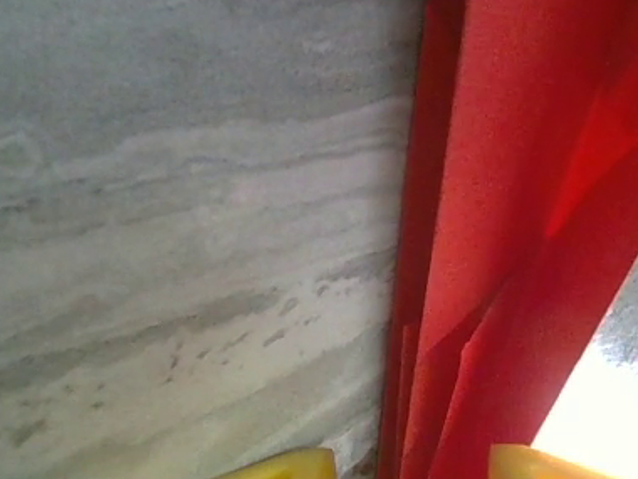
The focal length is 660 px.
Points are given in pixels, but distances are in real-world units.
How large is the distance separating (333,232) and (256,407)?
0.02 metres

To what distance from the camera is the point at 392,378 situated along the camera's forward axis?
9.9cm

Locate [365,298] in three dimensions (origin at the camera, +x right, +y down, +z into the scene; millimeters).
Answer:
(6, 8, 90)

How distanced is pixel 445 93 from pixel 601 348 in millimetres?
102

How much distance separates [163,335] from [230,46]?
0.03 meters

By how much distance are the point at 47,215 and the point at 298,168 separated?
27mm

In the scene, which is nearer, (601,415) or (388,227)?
(388,227)

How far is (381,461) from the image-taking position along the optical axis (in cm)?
10.5

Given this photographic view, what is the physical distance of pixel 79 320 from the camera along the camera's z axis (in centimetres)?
6.4

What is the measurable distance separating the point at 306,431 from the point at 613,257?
2.10 inches

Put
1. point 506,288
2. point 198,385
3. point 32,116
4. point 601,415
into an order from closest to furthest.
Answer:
point 32,116
point 198,385
point 506,288
point 601,415

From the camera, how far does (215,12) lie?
0.206 feet

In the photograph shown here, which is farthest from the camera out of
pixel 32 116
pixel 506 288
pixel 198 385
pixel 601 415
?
pixel 601 415

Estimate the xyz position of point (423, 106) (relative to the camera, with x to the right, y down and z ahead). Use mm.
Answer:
(14, -17, 84)

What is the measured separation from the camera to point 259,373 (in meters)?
0.08

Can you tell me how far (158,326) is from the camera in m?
0.07

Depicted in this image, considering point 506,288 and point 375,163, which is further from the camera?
point 506,288

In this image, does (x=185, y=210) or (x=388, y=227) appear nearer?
(x=185, y=210)

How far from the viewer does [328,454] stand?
87 mm

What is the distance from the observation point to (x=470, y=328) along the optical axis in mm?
102

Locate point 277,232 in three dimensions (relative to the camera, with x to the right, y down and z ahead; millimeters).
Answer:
(-4, -1, 76)

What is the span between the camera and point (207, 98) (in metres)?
0.07
